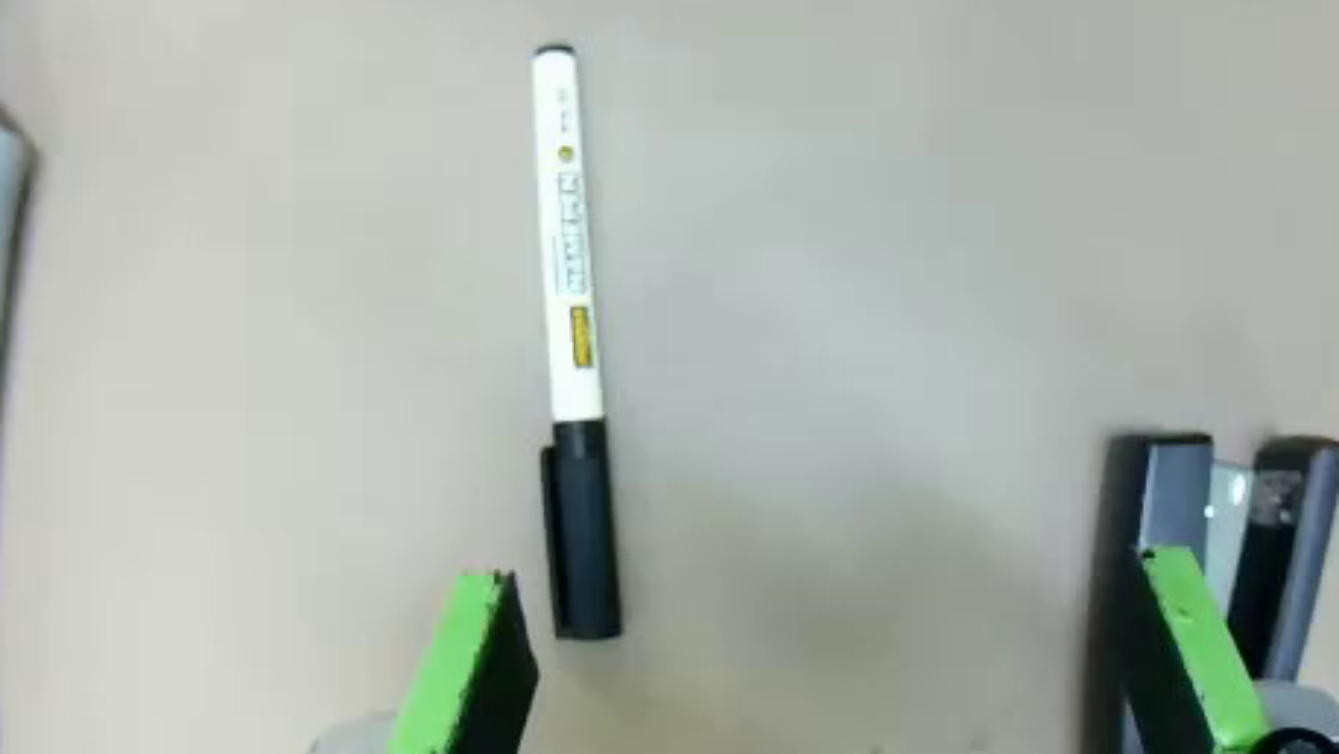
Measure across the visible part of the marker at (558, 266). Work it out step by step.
True span ≈ 13.6 cm
Endpoints: (542, 51), (588, 639)
Span in pixels = √((588 − 542)² + (639 − 51)²) = 590 px
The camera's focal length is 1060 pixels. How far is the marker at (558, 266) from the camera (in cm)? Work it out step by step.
Distance = focal length × true span / span in pixels = 1060 × 13.6 / 590 = 24.4 cm
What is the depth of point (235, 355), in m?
0.233
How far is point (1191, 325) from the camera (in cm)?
25.9
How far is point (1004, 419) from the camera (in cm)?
25.1
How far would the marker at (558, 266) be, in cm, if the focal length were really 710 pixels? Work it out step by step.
Distance = focal length × true span / span in pixels = 710 × 13.6 / 590 = 16.4 cm
